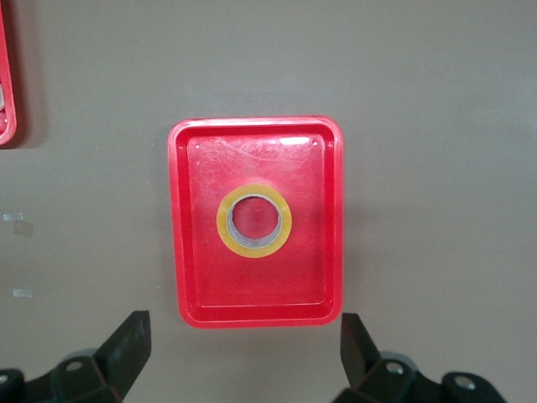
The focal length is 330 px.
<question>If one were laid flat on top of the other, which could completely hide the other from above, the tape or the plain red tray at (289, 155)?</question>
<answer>The plain red tray.</answer>
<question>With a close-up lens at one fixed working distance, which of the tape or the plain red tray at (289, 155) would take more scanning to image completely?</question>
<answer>The plain red tray.</answer>
